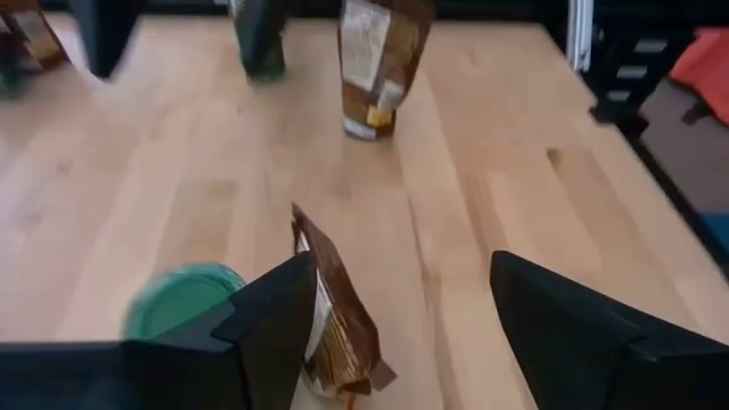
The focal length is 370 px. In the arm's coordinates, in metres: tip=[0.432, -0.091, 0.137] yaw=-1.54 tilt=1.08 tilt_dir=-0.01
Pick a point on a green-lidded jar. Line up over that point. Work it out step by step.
Green-lidded jar: at (178, 296)
Spot straight below the gripper: (368, 400)
Error right in the picture ≈ -0.077 m
Error up in the picture ≈ 0.006 m
Picture right, in the arm's axes = (cos(yaw), sin(yaw)) = (cos(-1.54), sin(-1.54)) = (0.031, -1.000)
Picture up, in the arm's axes = (-sin(yaw), cos(yaw)) = (1.000, 0.031)
Move = error right × picture right + error up × picture up = -0.077 × (0.031, -1.000) + 0.006 × (1.000, 0.031) = (0.004, 0.077) m
Target = tip + move = (0.432, -0.091) + (0.004, 0.077) = (0.436, -0.014) m
Length of the move = √(0.004² + 0.077²) = 0.077 m
Lined up before moving (within 0.02 m)? 0.077 ≥ 0.02, so no
